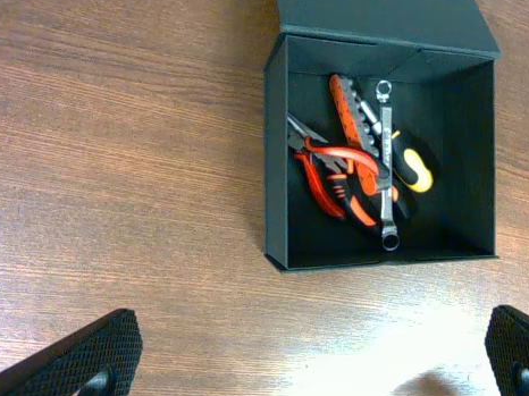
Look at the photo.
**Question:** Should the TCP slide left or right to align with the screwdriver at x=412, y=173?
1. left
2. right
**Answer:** 2. right

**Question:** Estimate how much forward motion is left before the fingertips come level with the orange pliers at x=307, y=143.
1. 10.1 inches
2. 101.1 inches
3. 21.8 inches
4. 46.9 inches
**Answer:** 1. 10.1 inches

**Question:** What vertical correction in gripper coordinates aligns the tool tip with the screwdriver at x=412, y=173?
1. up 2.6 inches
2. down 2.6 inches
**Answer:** 2. down 2.6 inches

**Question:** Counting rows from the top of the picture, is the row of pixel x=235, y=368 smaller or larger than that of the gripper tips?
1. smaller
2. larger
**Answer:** 2. larger

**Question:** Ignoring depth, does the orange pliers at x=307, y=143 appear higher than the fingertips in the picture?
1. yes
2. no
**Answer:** 1. yes

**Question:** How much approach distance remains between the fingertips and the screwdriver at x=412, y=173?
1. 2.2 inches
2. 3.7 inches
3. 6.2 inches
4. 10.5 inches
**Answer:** 4. 10.5 inches

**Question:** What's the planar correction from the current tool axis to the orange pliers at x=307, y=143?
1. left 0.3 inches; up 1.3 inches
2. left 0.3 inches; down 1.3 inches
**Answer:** 2. left 0.3 inches; down 1.3 inches

